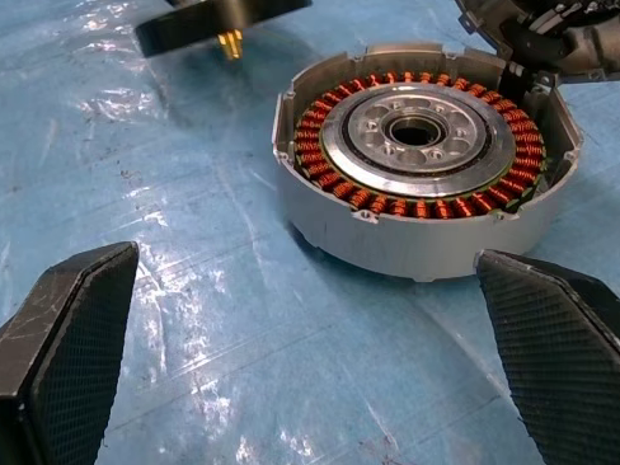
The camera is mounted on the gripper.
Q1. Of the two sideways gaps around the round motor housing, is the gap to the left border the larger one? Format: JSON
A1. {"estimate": "yes"}

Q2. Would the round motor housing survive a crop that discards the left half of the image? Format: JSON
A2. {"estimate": "yes"}

